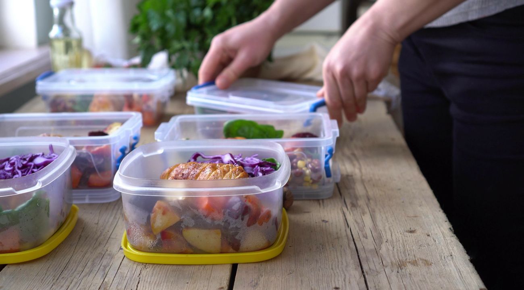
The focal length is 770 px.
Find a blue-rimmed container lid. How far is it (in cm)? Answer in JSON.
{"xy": [255, 97], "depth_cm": 111.0}
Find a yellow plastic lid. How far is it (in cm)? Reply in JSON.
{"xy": [211, 257], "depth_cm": 71.4}
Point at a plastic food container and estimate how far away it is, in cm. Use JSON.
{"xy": [299, 150], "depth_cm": 85.4}
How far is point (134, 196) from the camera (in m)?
0.708
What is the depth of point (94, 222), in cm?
80.7
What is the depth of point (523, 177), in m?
0.914
